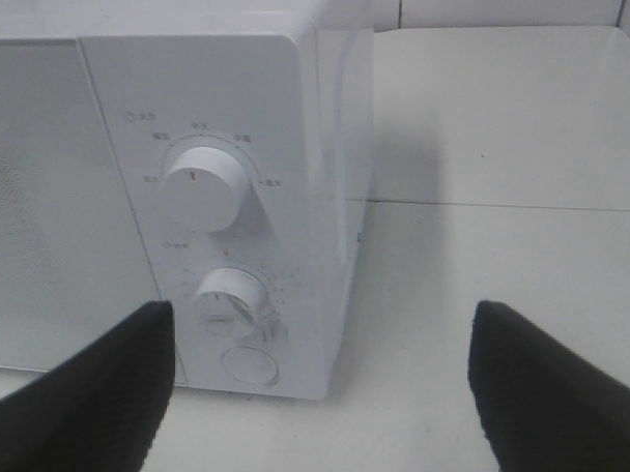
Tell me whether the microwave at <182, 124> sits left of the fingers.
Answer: Yes.
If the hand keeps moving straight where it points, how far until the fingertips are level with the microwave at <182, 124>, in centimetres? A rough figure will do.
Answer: 13 centimetres.
